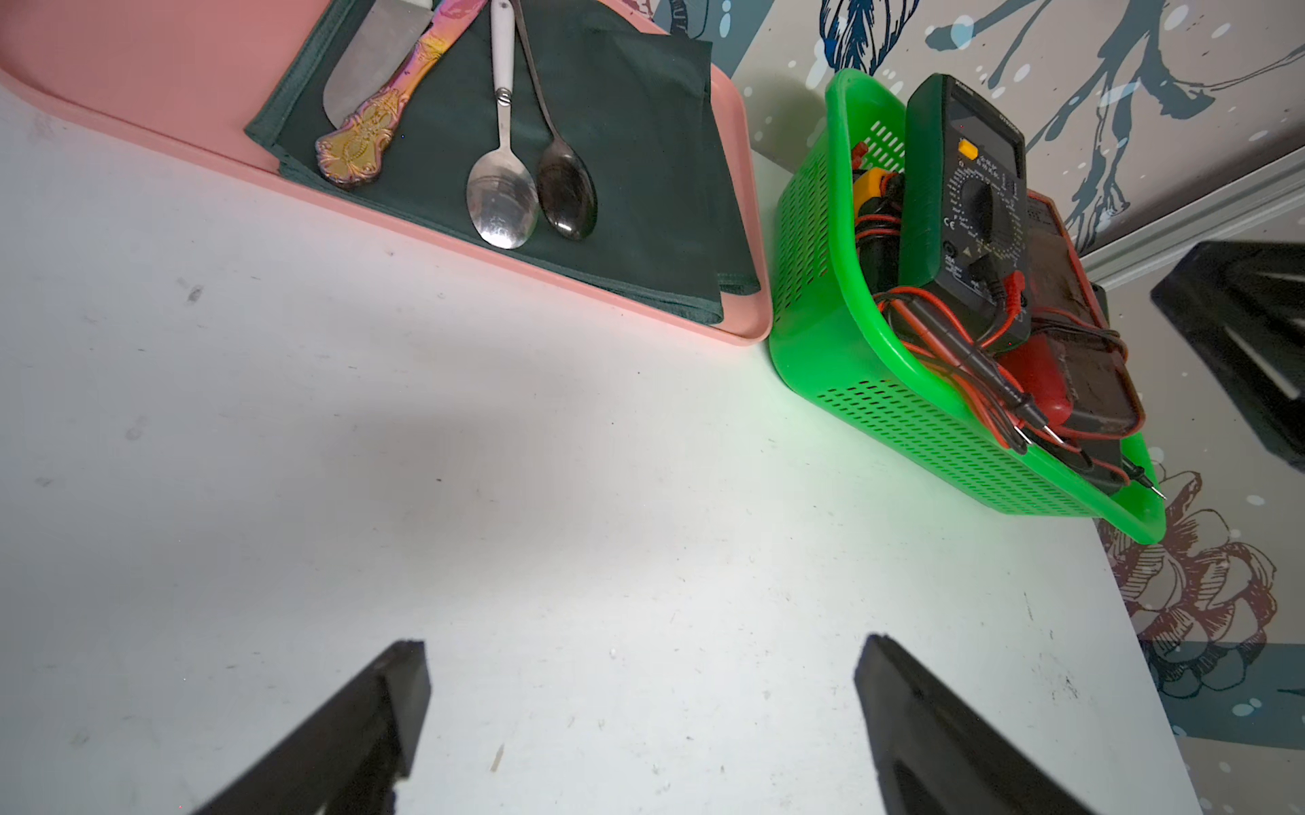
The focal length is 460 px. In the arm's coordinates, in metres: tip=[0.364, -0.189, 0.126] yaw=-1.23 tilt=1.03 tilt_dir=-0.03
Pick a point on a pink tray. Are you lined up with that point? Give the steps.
Pink tray: at (156, 72)
Where the gripper would land, going straight down: (499, 648)
Error right in the image: about -0.169 m
Error up in the image: about 0.201 m
Image right, in the arm's axes = (cos(yaw), sin(yaw)) = (cos(-1.23), sin(-1.23)) = (0.334, -0.942)
Image up, in the arm's axes = (-sin(yaw), cos(yaw)) = (0.942, 0.334)
Move = error right * image right + error up * image up = -0.169 * (0.334, -0.942) + 0.201 * (0.942, 0.334) = (0.133, 0.226) m
Target = tip + move = (0.364, -0.189) + (0.133, 0.226) = (0.497, 0.037) m
Length of the move = sqrt(0.133^2 + 0.226^2) = 0.262 m
Lined up (within 0.02 m)? 0.262 >= 0.02, so no
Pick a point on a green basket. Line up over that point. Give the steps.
Green basket: at (845, 363)
Where the gripper would land, going straight down: (499, 648)
Error right in the image: about 0.176 m
Error up in the image: about 0.144 m
Image right, in the arm's axes = (cos(yaw), sin(yaw)) = (cos(-1.23), sin(-1.23)) = (0.334, -0.942)
Image up, in the arm's axes = (-sin(yaw), cos(yaw)) = (0.942, 0.334)
Move = error right * image right + error up * image up = 0.176 * (0.334, -0.942) + 0.144 * (0.942, 0.334) = (0.194, -0.118) m
Target = tip + move = (0.364, -0.189) + (0.194, -0.118) = (0.558, -0.307) m
Length of the move = sqrt(0.194^2 + (-0.118)^2) = 0.227 m
Lined up before the move (within 0.02 m)? 0.227 >= 0.02, so no
